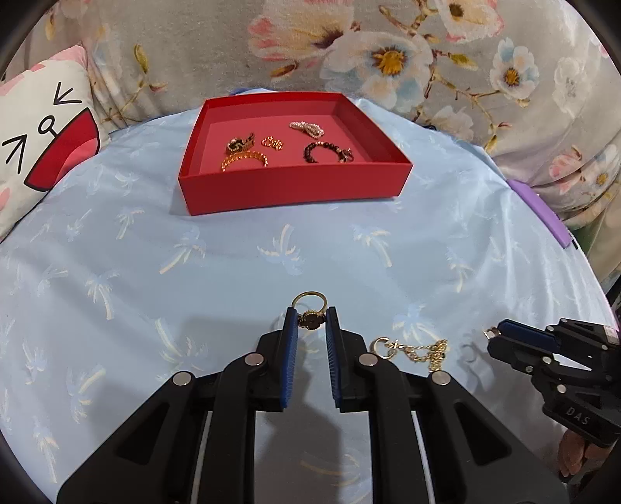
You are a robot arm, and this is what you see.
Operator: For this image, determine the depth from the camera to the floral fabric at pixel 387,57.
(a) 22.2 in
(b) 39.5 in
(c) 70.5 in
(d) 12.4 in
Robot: d
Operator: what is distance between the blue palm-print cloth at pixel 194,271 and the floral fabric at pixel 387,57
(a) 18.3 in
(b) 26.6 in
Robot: a
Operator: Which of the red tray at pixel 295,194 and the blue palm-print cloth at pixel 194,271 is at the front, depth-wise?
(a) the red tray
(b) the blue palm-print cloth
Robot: b
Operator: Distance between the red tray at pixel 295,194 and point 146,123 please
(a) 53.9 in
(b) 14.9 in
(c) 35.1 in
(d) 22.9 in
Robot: b
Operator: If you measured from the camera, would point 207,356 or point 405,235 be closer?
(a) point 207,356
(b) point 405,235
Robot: a
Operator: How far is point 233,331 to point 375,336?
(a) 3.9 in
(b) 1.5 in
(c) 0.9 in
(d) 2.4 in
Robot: a
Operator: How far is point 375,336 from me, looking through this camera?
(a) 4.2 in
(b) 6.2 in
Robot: b
